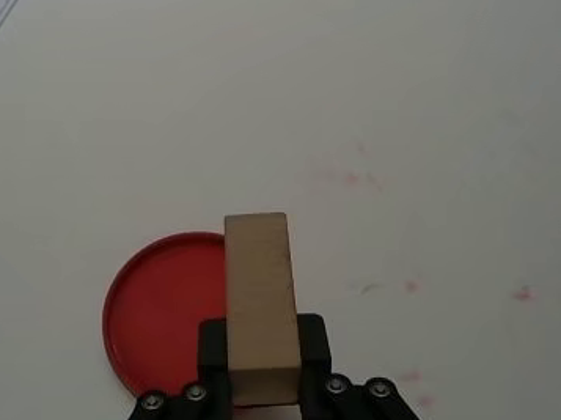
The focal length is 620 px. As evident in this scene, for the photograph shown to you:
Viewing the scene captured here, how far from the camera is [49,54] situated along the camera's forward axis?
10.83 inches

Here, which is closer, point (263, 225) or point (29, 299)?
point (263, 225)

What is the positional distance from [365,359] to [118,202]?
0.11 meters

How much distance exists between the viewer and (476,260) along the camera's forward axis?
0.25m

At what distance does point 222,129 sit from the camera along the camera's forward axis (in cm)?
26.7

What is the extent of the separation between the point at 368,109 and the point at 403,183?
0.04 meters

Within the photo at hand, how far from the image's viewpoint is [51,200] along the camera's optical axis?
23.7cm

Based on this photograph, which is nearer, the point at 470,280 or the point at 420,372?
the point at 420,372

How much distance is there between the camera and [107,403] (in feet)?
0.66

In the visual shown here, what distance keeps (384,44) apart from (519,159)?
84 mm

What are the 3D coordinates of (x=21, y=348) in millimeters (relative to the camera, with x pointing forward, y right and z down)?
(207, -88, 47)

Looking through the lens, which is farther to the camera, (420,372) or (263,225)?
(420,372)

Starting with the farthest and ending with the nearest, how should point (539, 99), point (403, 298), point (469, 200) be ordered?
1. point (539, 99)
2. point (469, 200)
3. point (403, 298)

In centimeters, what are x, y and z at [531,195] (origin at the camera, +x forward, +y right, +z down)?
(27.0, 10.7, -0.6)

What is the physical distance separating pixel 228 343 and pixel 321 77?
0.536ft

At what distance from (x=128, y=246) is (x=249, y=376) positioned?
0.09 m

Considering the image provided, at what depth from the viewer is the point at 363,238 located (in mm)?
248

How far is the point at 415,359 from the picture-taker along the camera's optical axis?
22.5 cm

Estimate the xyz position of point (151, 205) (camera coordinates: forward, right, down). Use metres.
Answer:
(0.242, -0.051, -0.002)

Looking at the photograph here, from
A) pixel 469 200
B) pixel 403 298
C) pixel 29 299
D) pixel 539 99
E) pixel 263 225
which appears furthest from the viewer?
pixel 539 99

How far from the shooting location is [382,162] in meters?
0.27

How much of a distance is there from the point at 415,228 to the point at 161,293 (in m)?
0.10

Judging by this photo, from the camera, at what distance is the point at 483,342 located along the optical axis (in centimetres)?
23.3
